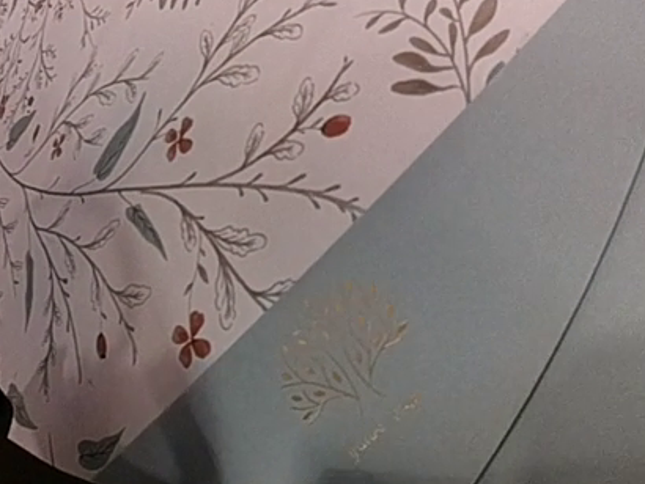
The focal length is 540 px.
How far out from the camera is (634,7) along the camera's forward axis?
0.088 meters

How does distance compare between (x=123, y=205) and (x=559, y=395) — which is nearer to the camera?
(x=559, y=395)

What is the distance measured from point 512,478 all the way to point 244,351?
0.219 feet

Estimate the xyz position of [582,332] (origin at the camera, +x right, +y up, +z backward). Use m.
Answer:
(0.042, -0.014, -0.079)

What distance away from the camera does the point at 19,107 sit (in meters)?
0.254

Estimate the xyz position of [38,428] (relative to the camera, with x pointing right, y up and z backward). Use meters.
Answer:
(-0.102, -0.068, -0.168)

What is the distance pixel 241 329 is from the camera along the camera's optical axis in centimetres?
12.5

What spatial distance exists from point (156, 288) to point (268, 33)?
80 millimetres

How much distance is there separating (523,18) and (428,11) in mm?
24

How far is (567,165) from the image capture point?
89mm

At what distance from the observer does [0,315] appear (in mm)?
206

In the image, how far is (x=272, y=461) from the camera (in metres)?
0.107

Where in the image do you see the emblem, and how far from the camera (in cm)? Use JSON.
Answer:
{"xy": [343, 349], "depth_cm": 10.5}

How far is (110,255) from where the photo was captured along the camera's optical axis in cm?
16.4

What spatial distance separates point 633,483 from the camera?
0.067m

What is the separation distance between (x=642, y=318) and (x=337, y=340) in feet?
0.192

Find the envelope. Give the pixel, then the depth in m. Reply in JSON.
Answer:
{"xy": [642, 398], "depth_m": 0.070}

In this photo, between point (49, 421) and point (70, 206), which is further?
point (70, 206)

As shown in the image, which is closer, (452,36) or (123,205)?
(452,36)
